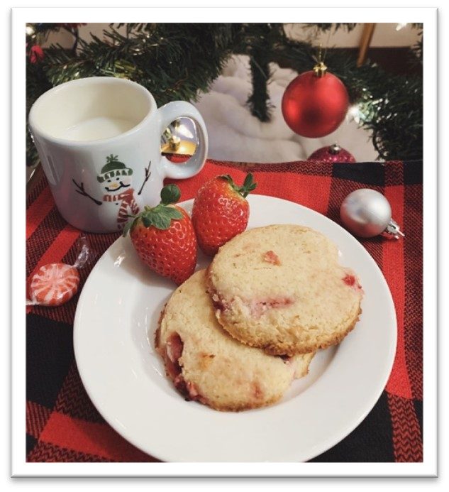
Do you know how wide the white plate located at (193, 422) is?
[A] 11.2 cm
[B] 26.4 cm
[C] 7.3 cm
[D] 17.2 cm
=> D
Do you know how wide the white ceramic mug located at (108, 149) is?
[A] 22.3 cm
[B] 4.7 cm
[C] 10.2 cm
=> C
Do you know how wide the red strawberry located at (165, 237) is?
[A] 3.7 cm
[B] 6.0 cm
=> A
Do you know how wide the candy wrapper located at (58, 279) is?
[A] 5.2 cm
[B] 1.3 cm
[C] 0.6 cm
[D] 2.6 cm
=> D
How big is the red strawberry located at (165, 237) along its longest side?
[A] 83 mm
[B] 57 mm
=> B
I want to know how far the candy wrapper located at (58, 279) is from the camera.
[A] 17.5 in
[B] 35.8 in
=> A
